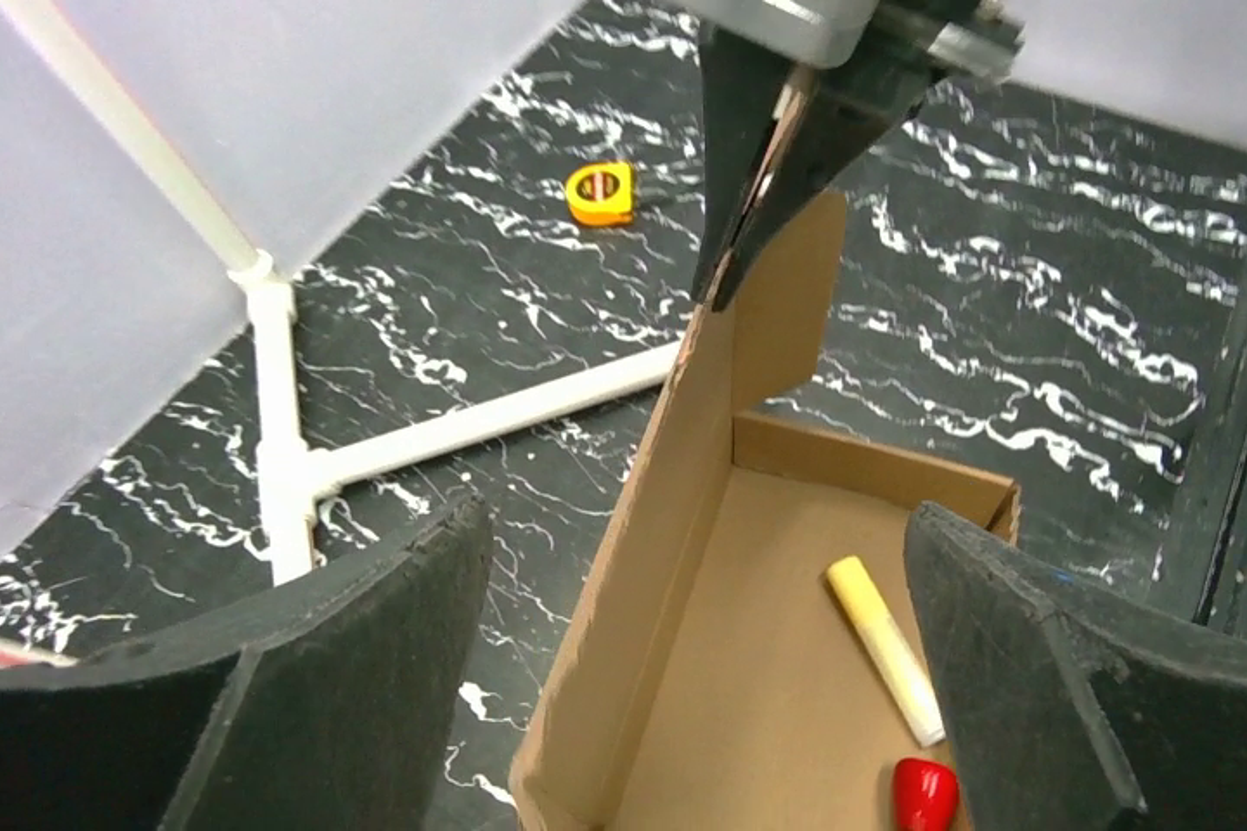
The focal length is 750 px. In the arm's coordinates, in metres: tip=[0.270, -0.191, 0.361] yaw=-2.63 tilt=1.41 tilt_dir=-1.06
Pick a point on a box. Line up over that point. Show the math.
Box: pixel (717, 722)
Where the gripper would land: (727, 745)
Gap right in the picture ≈ -0.005 m
Gap up in the picture ≈ 0.013 m
Picture right, in the arm's axes = (cos(yaw), sin(yaw)) = (cos(-2.63), sin(-2.63)) = (-0.872, -0.490)
Picture up, in the arm's axes = (-sin(yaw), cos(yaw)) = (0.490, -0.872)
Move = gap right · picture right + gap up · picture up = -0.005 · (-0.872, -0.490) + 0.013 · (0.490, -0.872) = (0.011, -0.009) m
New position = tip + move = (0.270, -0.191) + (0.011, -0.009) = (0.281, -0.200) m
Length of the move = √(0.011² + (-0.009)²) = 0.014 m
Lined up to begin with (within 0.02 m)? 0.014 < 0.02, so yes
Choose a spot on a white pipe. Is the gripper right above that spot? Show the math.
White pipe: pixel (555, 399)
Where the gripper would land: (727, 745)
Gap right in the picture ≈ -0.121 m
Gap up in the picture ≈ 0.232 m
Picture right, in the arm's axes = (cos(yaw), sin(yaw)) = (cos(-2.63), sin(-2.63)) = (-0.872, -0.490)
Picture up, in the arm's axes = (-sin(yaw), cos(yaw)) = (0.490, -0.872)
Move = gap right · picture right + gap up · picture up = -0.121 · (-0.872, -0.490) + 0.232 · (0.490, -0.872) = (0.219, -0.143) m
New position = tip + move = (0.270, -0.191) + (0.219, -0.143) = (0.489, -0.334) m
Length of the move = √(0.219² + (-0.143)²) = 0.262 m
Lined up (within 0.02 m)? 0.262 ≥ 0.02, so no
